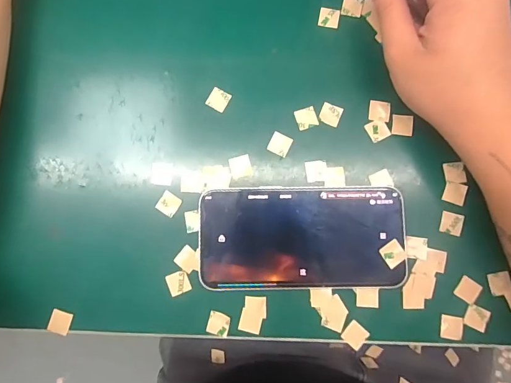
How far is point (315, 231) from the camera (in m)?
0.26
